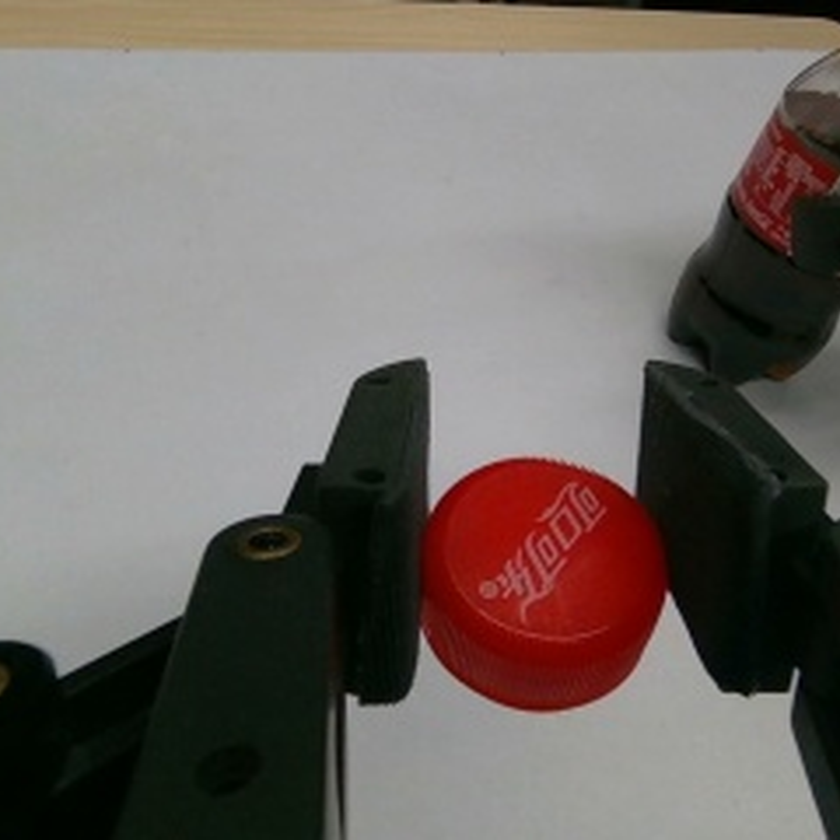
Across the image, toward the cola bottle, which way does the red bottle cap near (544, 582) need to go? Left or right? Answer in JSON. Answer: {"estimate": "right"}
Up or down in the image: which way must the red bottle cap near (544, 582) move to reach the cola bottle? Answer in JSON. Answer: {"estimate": "up"}
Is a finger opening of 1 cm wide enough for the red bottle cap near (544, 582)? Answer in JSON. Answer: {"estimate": false}
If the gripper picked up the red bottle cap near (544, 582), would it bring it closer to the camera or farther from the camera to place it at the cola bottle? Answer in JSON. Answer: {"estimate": "farther"}
